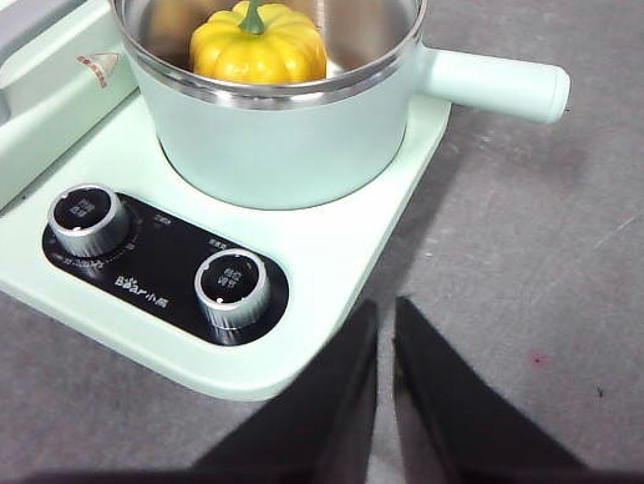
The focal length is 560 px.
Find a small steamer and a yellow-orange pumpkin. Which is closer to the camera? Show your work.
Small steamer: pixel (288, 141), depth ≈ 27.1 cm
Yellow-orange pumpkin: pixel (258, 46), depth ≈ 32.0 cm
Comparison: 27.1 < 32.0
Answer: small steamer
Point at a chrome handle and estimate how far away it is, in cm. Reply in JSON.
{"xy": [25, 28], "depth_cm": 28.7}
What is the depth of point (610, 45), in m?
0.520
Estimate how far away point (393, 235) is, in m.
0.376
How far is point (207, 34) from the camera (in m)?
0.326
